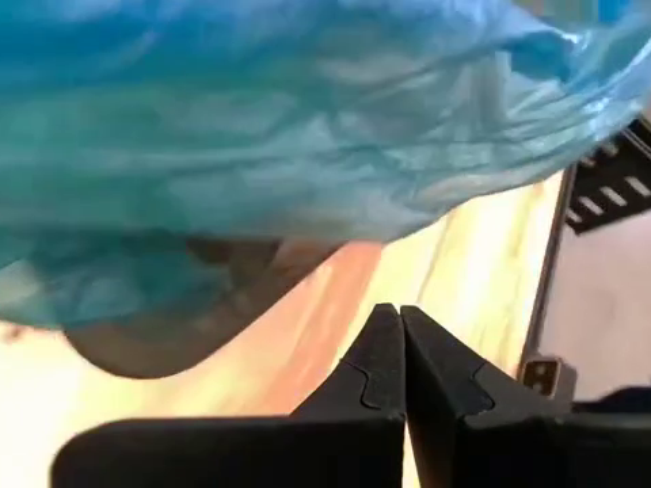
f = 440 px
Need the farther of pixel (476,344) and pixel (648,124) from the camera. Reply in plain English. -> Pixel (648,124) is further away.
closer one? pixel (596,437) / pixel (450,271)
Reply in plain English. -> That would be pixel (596,437).
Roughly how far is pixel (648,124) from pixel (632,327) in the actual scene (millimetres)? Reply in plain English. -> About 1336 millimeters, straight-line.
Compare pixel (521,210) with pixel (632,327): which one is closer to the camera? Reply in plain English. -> The nearer one is pixel (521,210).
